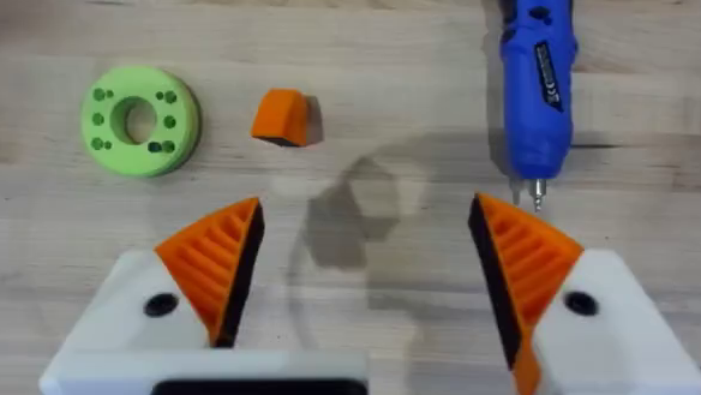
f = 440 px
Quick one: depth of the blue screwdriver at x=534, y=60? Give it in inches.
It's 12.0in away.

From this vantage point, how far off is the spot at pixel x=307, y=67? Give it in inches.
I'd say 14.0in.

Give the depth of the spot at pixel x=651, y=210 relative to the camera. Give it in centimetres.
It's about 34.4cm away.

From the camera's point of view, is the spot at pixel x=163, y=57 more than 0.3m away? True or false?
true

